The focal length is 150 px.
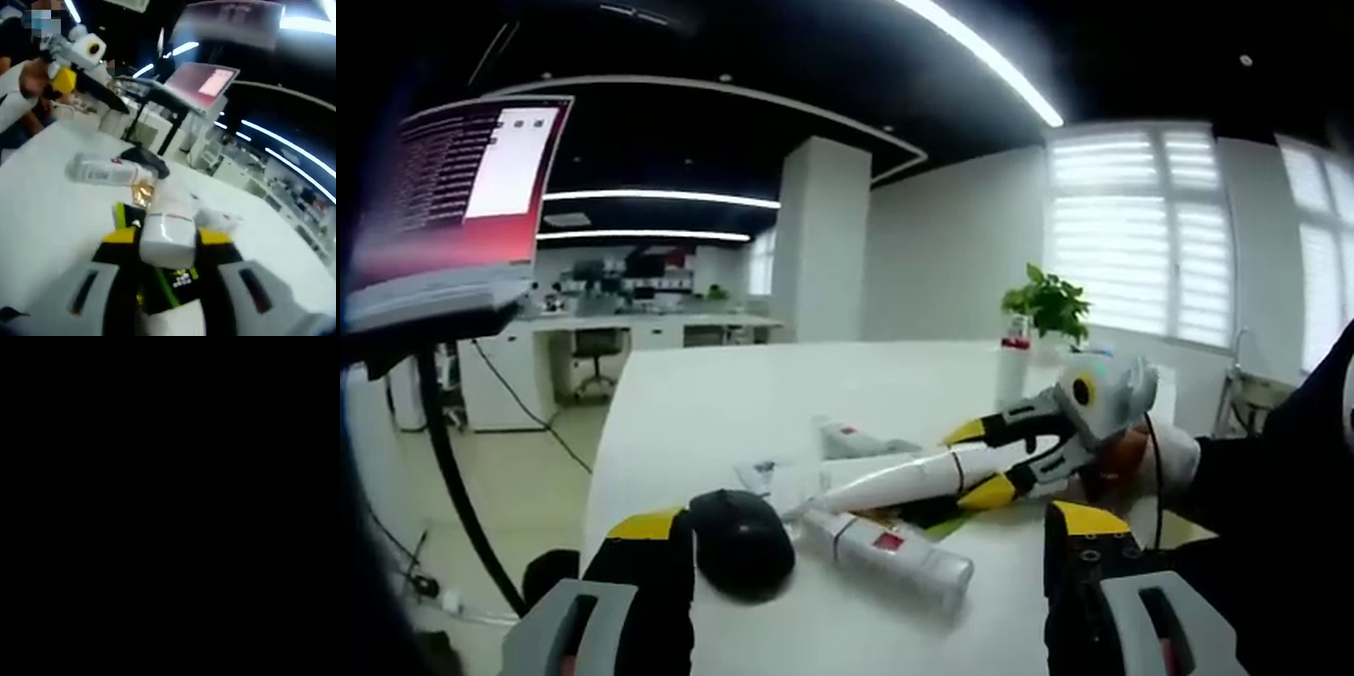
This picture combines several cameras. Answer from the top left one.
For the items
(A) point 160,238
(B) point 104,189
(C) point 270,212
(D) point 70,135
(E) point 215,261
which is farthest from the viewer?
(C) point 270,212

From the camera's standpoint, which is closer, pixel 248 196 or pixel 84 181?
pixel 84 181

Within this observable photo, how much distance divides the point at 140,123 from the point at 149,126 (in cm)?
12.4

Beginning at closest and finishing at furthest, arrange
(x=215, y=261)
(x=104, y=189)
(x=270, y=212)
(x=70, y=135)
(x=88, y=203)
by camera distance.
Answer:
(x=215, y=261), (x=88, y=203), (x=104, y=189), (x=70, y=135), (x=270, y=212)

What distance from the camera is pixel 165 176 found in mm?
284

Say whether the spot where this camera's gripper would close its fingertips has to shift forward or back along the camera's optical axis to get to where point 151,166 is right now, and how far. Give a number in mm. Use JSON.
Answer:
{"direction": "forward", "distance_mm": 108}

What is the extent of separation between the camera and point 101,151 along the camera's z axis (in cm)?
25.1

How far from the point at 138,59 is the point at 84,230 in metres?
5.071

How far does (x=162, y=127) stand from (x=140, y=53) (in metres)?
3.544

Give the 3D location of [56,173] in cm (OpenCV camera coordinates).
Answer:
(-12.9, 0.7, 13.4)

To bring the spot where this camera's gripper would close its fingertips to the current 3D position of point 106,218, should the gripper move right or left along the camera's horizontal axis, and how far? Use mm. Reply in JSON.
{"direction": "left", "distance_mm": 73}

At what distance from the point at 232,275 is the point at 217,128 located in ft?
17.577

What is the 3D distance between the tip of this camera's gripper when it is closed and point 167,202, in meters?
0.026

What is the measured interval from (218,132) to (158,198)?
5.241 meters

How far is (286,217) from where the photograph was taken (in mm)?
1519

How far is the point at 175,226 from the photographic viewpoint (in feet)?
0.323

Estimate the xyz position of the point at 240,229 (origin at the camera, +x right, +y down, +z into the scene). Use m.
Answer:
(0.153, 0.131, 0.264)

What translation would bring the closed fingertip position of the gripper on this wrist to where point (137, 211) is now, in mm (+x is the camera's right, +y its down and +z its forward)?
(-47, -3, 33)

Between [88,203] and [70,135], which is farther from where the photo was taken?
[70,135]

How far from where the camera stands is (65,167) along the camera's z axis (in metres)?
0.155

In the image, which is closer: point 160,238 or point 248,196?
point 160,238

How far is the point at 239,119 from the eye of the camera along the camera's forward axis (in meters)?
4.819

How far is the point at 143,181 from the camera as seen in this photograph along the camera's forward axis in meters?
0.214

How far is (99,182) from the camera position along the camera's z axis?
0.165 m

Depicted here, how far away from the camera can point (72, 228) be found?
0.317ft

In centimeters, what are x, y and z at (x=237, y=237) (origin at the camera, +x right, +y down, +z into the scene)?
(12.8, 12.9, 22.7)

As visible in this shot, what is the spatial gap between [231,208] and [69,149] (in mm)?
385
